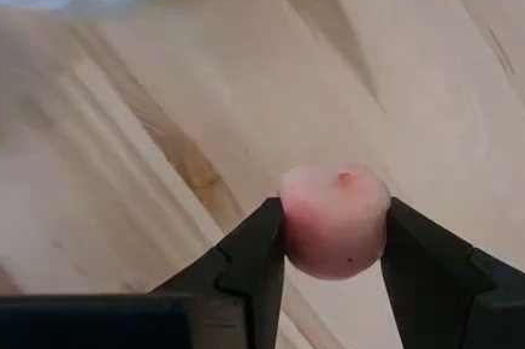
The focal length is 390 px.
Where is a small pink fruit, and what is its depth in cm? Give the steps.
Position in the image: (334, 219)
Endpoints: (335, 169), (335, 279)
Span in the image = 279 - 169 = 110 px
Physical span ≈ 2.9 cm
Depth = focal length · physical span / span in the image = 390 · 2.9 / 110 = 10.3 cm
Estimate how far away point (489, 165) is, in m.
0.233
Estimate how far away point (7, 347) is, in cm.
3.5
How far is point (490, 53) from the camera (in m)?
0.231
